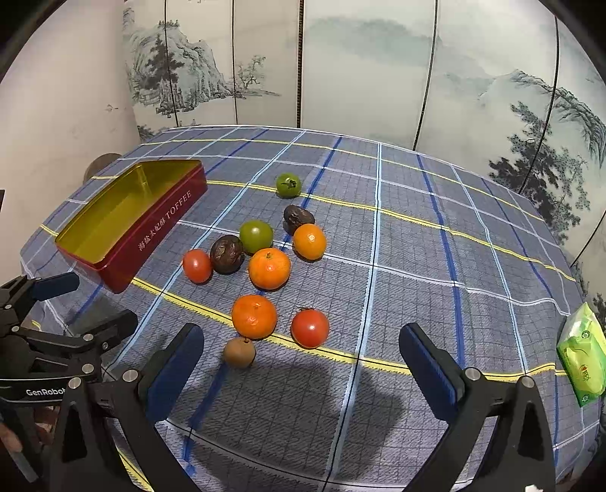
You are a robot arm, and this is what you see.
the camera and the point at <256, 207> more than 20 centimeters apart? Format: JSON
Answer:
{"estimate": true}
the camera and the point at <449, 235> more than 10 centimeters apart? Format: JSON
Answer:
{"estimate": true}
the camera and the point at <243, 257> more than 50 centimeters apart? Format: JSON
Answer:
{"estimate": false}
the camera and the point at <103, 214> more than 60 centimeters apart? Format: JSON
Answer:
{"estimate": false}
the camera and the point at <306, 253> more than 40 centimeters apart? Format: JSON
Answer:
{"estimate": false}
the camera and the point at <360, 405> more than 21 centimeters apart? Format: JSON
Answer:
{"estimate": false}
